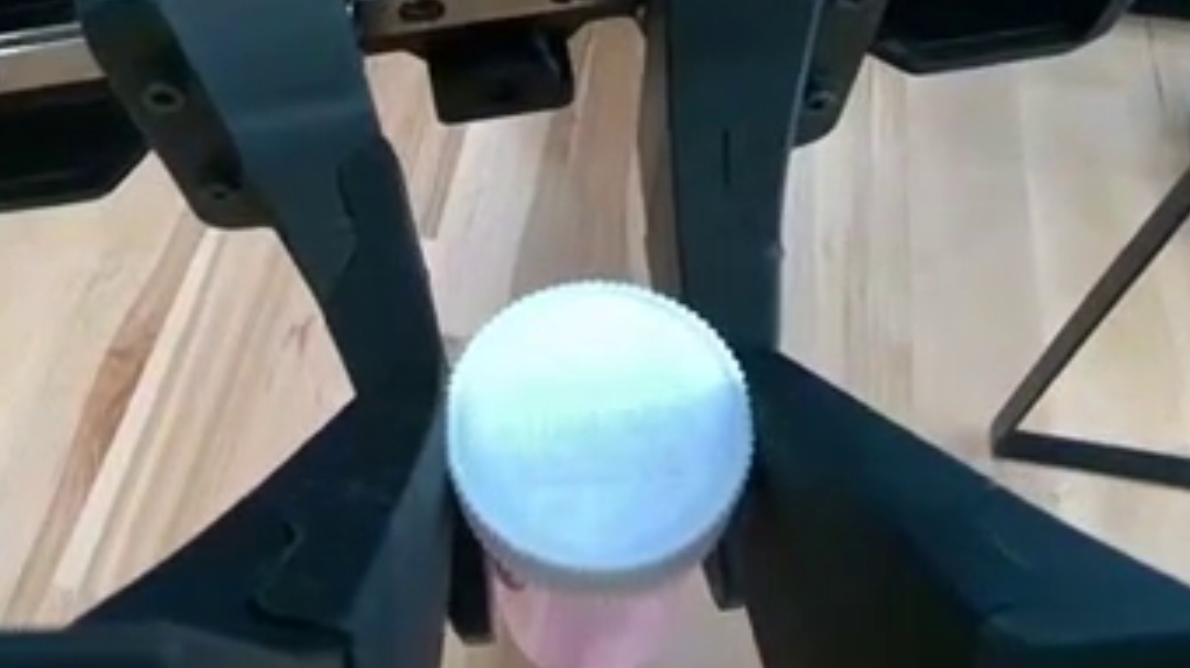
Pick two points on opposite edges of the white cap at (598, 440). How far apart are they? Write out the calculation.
Real size ≈ 2.5 cm
Edges: (598, 285), (598, 585)
Size in pixels = 585 − 285 = 300 px
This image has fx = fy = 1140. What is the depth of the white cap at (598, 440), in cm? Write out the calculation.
Depth = focal length × real size / size in pixels = 1140 × 2.5 / 300 = 9.5 cm
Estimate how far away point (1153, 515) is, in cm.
35.9
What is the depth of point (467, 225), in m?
0.434
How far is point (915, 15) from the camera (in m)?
0.163
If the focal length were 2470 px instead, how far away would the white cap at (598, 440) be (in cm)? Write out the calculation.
Depth = focal length × real size / size in pixels = 2470 × 2.5 / 300 = 20.6 cm
